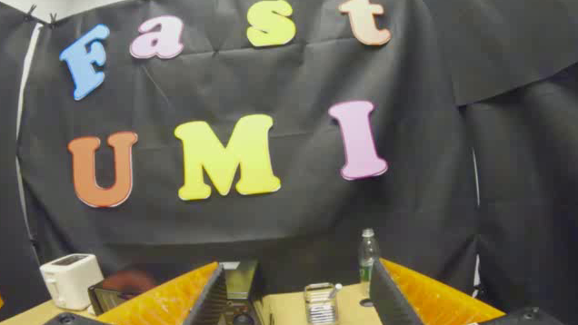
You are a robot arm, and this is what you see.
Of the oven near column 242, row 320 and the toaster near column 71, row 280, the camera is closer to the oven.
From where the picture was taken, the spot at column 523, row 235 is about 696mm away.
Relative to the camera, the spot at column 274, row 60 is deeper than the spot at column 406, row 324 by 963mm.
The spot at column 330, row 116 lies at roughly 1025mm from the camera.
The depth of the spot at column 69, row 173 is 911mm.
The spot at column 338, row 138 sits 1010mm from the camera.
